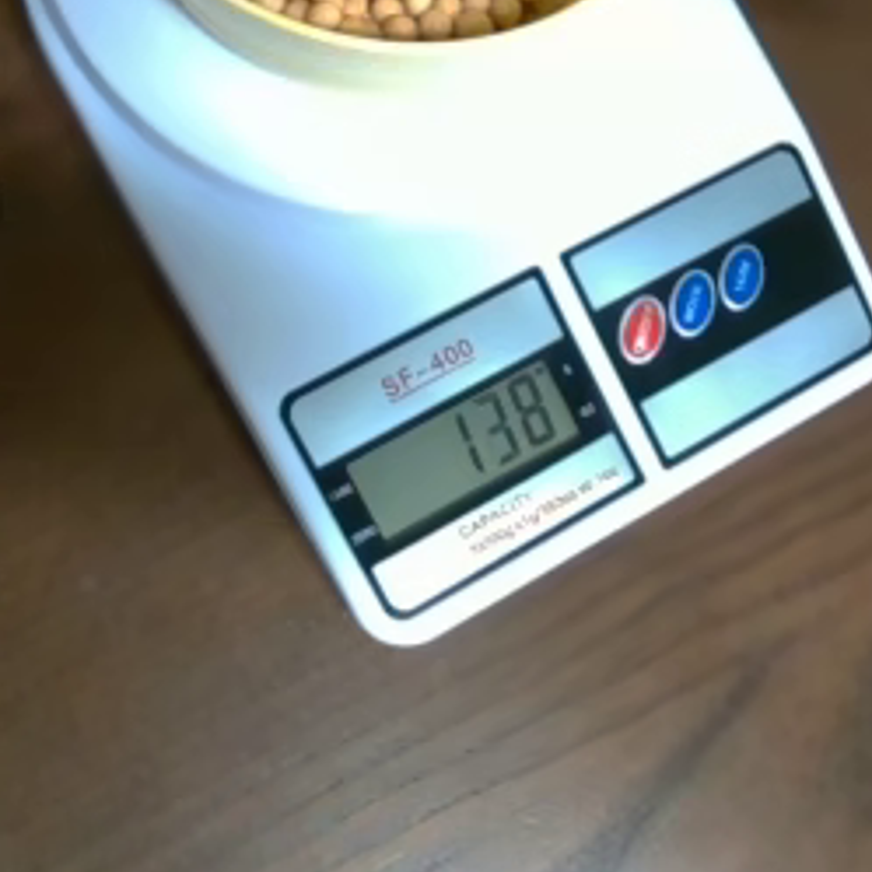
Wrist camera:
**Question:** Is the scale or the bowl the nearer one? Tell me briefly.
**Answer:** It looks like the bowl is nearer.

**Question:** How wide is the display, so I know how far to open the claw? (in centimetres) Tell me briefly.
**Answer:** Approximately 1.9 cm.

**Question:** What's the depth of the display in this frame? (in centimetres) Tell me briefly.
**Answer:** 25.4 cm or so.

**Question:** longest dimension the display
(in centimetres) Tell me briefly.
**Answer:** Looks like 5.1 cm.

